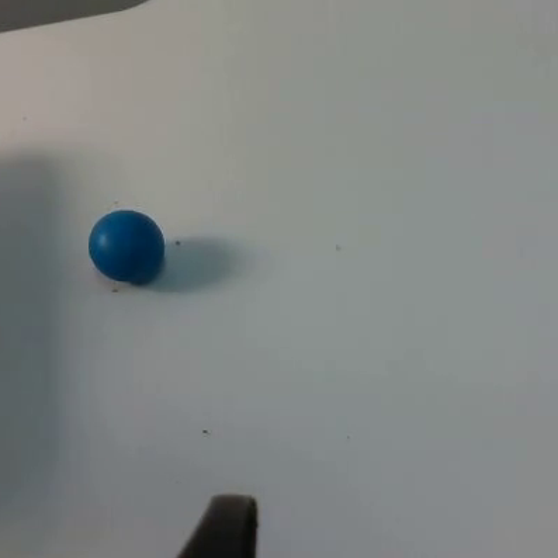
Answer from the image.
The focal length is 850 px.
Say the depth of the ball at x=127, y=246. 48.0 centimetres
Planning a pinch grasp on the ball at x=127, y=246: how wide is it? 4.2 centimetres
